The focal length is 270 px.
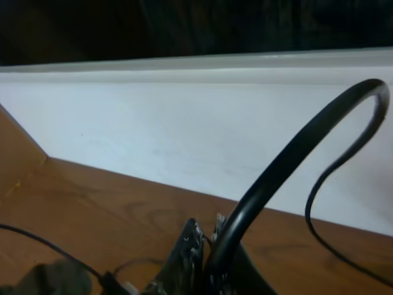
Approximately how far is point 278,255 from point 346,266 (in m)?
0.130

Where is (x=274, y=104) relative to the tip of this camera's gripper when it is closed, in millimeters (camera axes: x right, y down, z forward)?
(123, -103, 327)

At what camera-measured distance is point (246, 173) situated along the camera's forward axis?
58.7cm

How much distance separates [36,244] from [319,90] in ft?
2.806

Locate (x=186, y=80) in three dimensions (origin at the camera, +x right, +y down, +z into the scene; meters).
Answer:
(-0.018, -0.118, 0.470)

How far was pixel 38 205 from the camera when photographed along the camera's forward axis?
91.6cm

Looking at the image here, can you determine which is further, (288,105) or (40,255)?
(40,255)

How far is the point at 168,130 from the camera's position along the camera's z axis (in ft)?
1.972

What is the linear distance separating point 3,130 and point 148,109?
67.2cm

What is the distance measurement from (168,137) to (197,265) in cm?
56.5

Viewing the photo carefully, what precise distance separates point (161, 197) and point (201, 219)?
0.153m

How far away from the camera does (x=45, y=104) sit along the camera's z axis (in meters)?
0.778

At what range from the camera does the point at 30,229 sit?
0.845m

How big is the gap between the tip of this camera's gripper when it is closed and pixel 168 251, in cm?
59.8

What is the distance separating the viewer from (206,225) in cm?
8.4

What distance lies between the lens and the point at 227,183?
65.0 centimetres

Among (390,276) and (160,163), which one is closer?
(390,276)

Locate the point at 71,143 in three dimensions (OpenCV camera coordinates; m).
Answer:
(-0.417, -0.015, 0.897)

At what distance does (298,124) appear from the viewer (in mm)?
428

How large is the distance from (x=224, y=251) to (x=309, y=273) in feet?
1.801

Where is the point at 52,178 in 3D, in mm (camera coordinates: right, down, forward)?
(-538, 115, 1007)

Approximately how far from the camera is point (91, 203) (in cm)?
84.7

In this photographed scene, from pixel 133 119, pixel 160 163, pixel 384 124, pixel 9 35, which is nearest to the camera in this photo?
pixel 384 124

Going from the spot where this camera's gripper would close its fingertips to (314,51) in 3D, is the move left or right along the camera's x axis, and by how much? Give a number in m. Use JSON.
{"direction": "right", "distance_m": 0.174}

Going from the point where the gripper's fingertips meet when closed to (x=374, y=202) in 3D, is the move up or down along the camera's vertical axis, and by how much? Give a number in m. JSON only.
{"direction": "down", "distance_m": 0.068}

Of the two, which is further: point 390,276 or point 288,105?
point 390,276

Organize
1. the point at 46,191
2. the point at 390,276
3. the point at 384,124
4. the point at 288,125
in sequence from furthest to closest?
the point at 46,191, the point at 390,276, the point at 288,125, the point at 384,124
